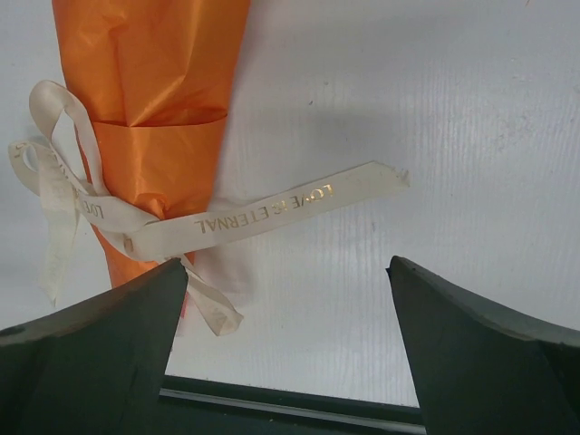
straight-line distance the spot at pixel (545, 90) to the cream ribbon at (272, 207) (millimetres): 197
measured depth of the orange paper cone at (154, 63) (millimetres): 210
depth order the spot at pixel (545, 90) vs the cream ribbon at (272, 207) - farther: cream ribbon at (272, 207)
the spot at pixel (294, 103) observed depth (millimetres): 254
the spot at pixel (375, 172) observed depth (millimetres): 256
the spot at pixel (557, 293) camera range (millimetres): 252
